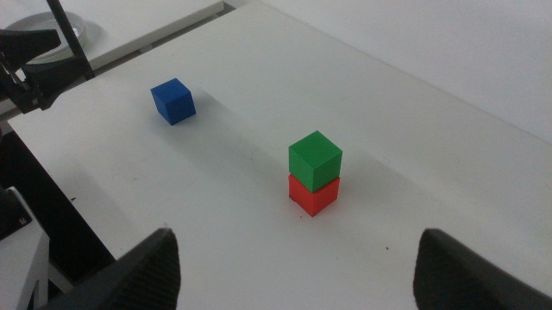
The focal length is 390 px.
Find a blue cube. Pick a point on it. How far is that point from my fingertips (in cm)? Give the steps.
Where the fingertips would meet: pixel (297, 257), depth ≈ 11.9 cm
Blue cube: pixel (173, 101), depth ≈ 65.0 cm
Forward = object depth − fingertip depth = 65.0 − 11.9 = 53.1 cm
Right of the fingertips ≈ -17.7 cm
Down from the fingertips ≈ -12.0 cm
Total distance = √(forward² + right² + down²) = √(53.1² + (-17.7)² + (-12.0)²) = 57.2 cm
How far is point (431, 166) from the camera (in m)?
0.606
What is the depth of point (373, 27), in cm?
74.8
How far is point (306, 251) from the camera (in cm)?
51.6
